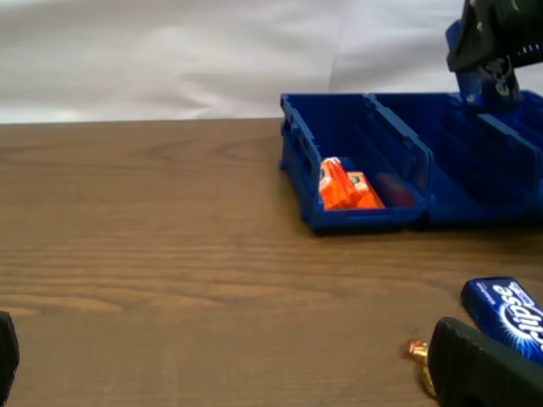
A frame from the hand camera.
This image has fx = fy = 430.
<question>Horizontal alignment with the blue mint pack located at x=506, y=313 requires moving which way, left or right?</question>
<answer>Right.</answer>
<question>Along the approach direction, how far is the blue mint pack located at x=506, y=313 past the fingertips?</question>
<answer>Roughly 15.7 cm.</answer>
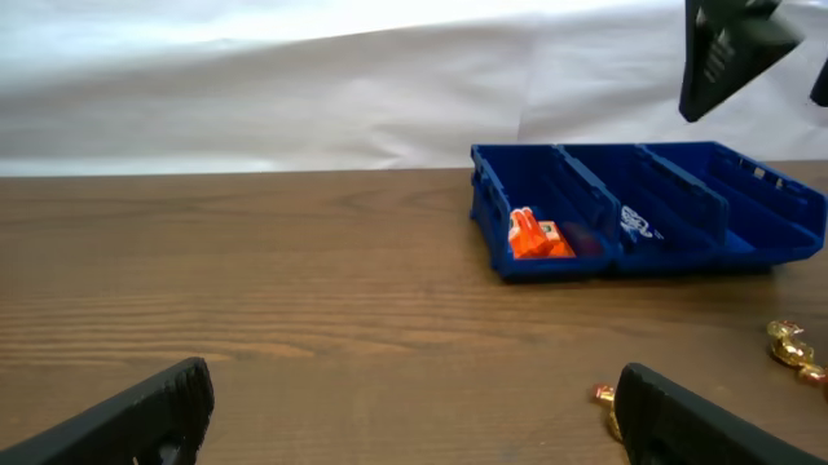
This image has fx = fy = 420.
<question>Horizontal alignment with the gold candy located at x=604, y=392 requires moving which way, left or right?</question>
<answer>Right.</answer>
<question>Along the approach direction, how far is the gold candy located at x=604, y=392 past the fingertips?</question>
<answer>Roughly 14.3 cm.</answer>
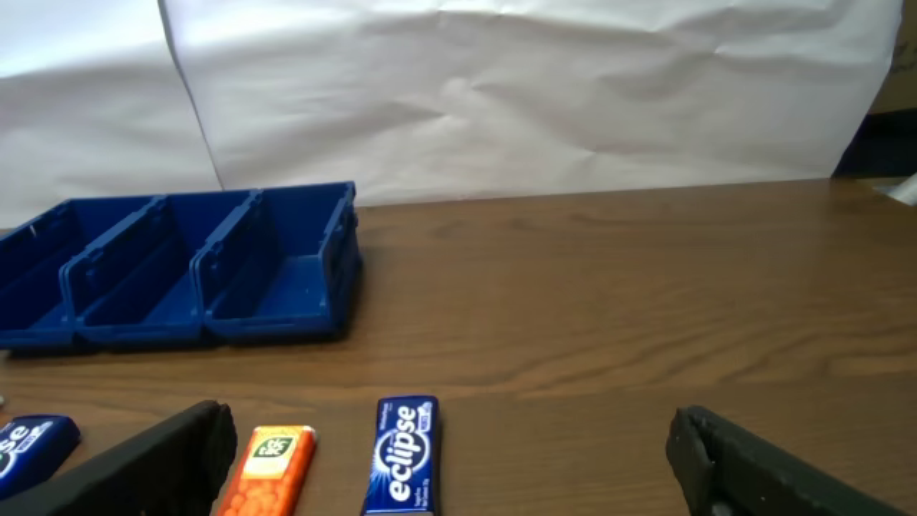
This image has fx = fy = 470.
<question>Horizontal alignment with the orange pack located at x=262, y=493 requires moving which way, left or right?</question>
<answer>Left.</answer>
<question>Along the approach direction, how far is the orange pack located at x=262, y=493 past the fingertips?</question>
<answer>Roughly 8.7 cm.</answer>
